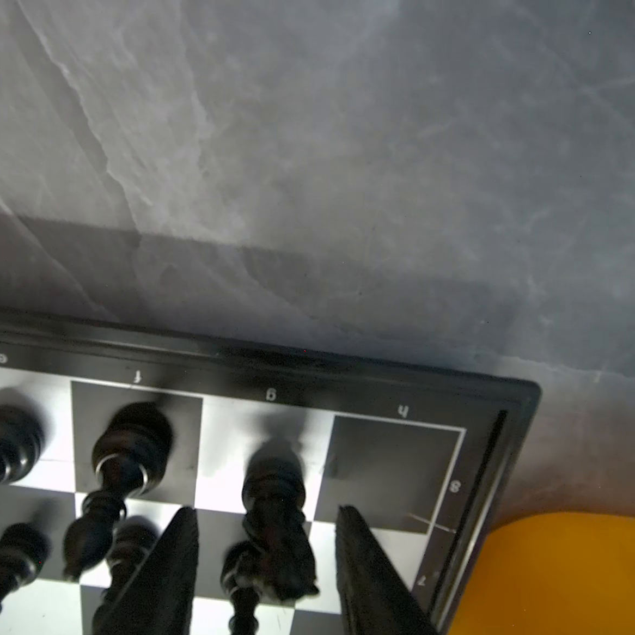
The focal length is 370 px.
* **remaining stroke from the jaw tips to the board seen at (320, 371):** 0.017 m
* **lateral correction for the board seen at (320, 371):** right
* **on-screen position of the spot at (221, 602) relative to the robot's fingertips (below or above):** below
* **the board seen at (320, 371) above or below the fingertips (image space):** above
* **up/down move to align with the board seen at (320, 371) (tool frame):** up 0.033 m
